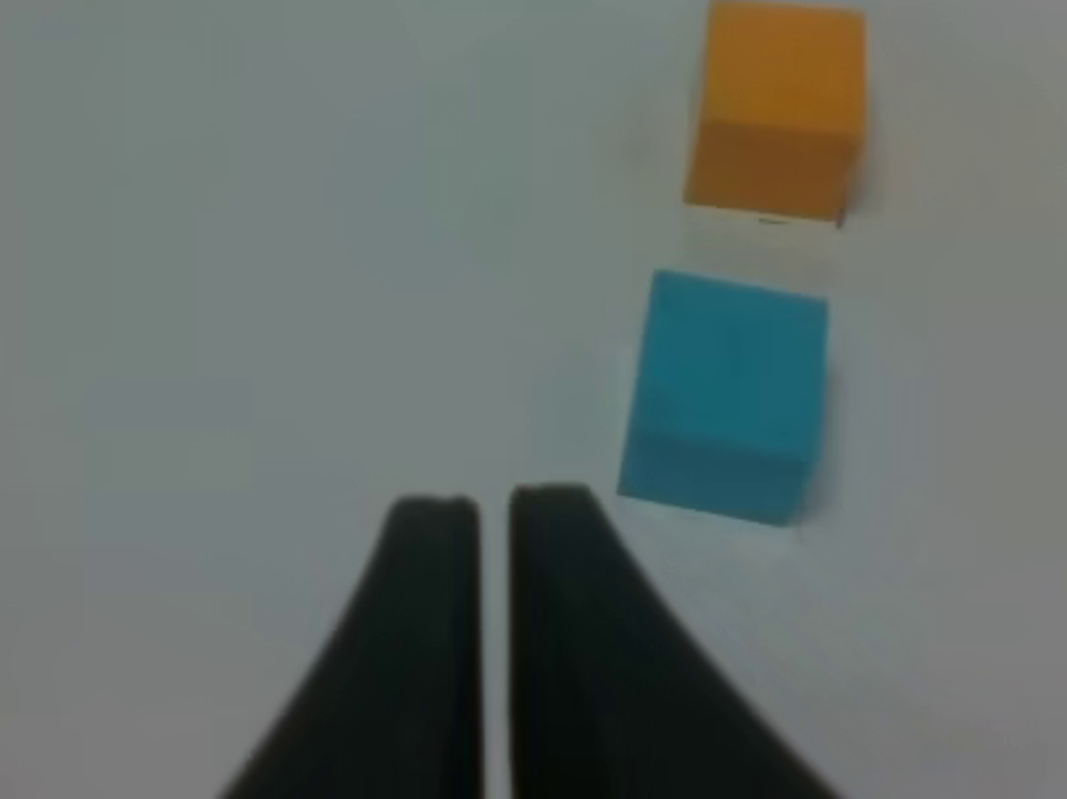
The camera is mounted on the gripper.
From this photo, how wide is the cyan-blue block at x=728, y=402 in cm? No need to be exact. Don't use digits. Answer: Four centimetres
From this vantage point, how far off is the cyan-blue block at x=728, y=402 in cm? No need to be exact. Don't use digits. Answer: Thirty-five centimetres
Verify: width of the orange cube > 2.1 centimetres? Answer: Yes
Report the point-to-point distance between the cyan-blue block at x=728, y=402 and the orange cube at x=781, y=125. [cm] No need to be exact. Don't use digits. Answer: Eight centimetres
